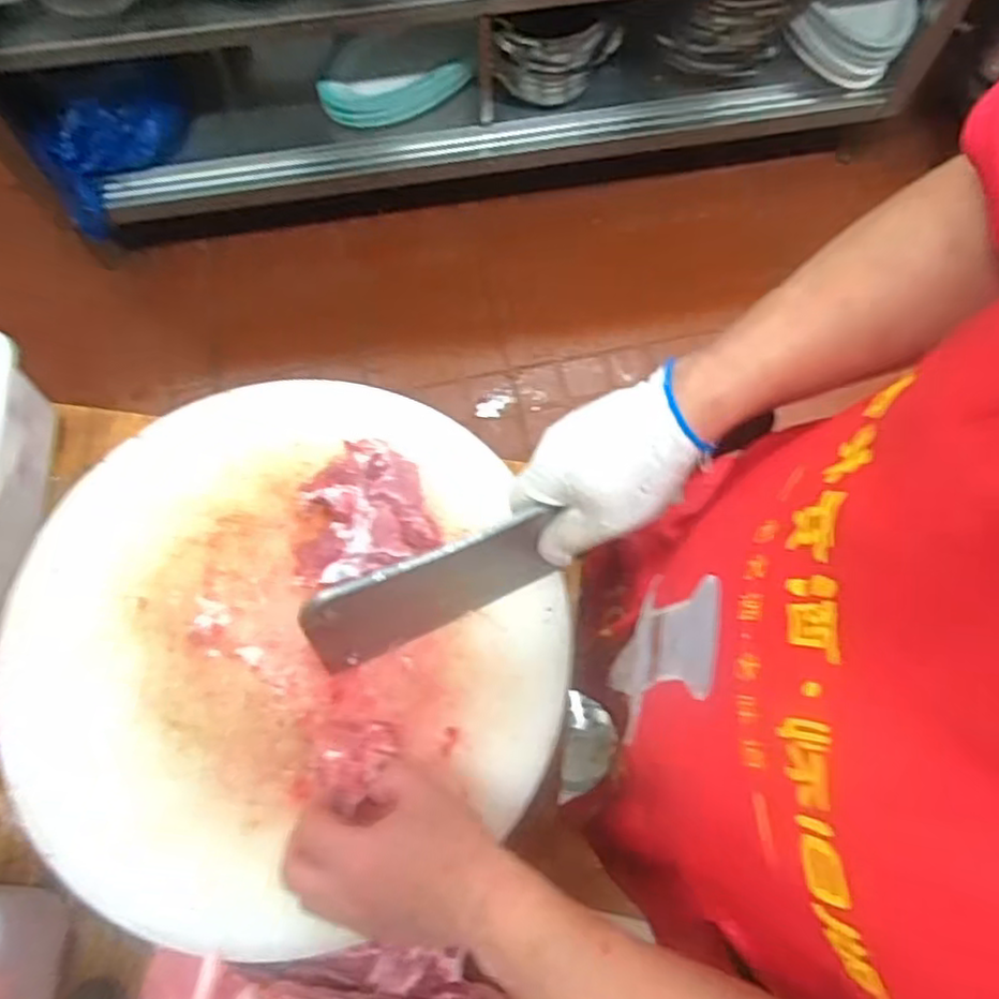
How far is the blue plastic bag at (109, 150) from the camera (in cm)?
149.6
